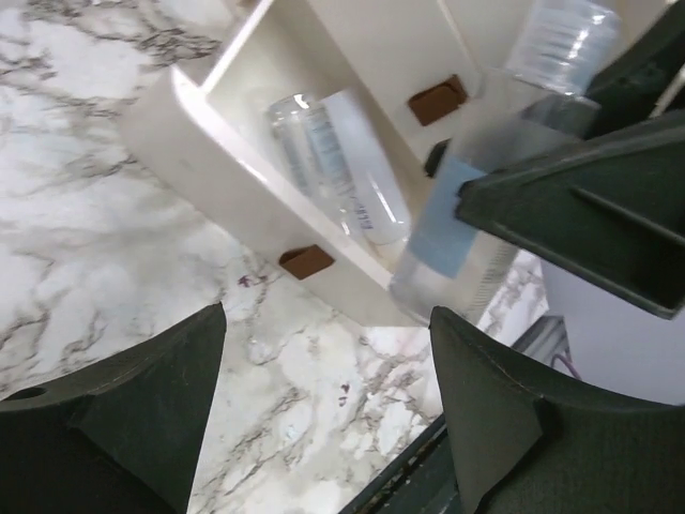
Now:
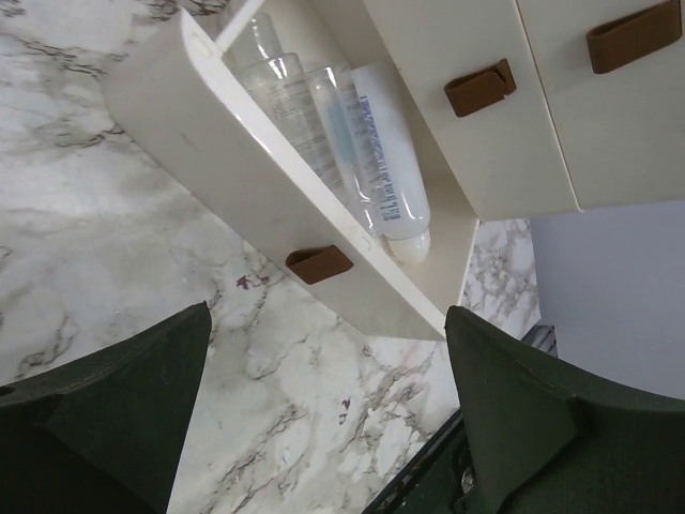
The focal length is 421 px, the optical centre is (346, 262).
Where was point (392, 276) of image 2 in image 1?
[370, 269]
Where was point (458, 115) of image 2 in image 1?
[423, 124]
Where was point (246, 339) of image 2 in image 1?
[249, 330]
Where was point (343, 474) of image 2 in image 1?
[345, 451]
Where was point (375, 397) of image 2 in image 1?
[373, 383]
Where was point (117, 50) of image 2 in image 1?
[129, 95]
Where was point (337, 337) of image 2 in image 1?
[334, 328]
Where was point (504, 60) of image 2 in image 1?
[454, 75]
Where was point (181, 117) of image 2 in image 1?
[179, 147]
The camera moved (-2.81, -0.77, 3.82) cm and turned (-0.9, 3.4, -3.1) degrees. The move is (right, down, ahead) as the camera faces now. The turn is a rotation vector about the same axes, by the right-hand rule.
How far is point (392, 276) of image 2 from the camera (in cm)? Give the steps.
In image 1: (370, 269)
Lens distortion: small
Without the rotation = (370, 269) rotated by (0.9, -3.4, 3.1) degrees = (345, 263)
Shift in x = 345 - 392 = -47 px
Pixels from centre = 345 - 346 = -1 px
Depth = (focal length · move right - pixels from centre · move ahead) / shift = (421 · (-2.81) - (-1) · 3.82) / (-47) = (-1183.01 - (-3.82)) / (-47) = -1179.19 / (-47) = 25.1 cm
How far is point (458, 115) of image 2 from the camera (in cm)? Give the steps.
In image 1: (423, 124)
Lens distortion: small
Without the rotation = (423, 124) rotated by (0.9, -3.4, 3.1) degrees = (405, 122)
Shift in x = 405 - 458 = -53 px
Pixels from centre = 405 - 346 = 59 px
Depth = (focal length · move right - pixels from centre · move ahead) / shift = (421 · (-2.81) - 59 · 3.82) / (-53) = (-1183.01 - 225.38) / (-53) = -1408.39 / (-53) = 26.6 cm
